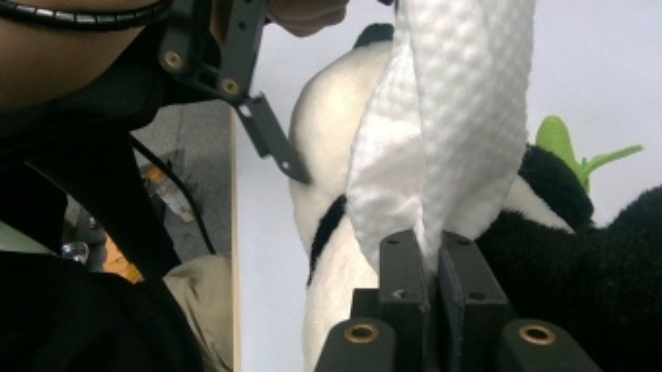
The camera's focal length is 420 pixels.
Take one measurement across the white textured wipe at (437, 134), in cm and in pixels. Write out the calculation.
Real size ≈ 3.9 cm
Endpoints: (359, 129), (524, 141)
Apparent size = √((524 - 359)² + (141 - 129)²) = 165 px
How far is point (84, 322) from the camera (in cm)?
32.4
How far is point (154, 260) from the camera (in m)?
0.57
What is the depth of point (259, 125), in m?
0.17
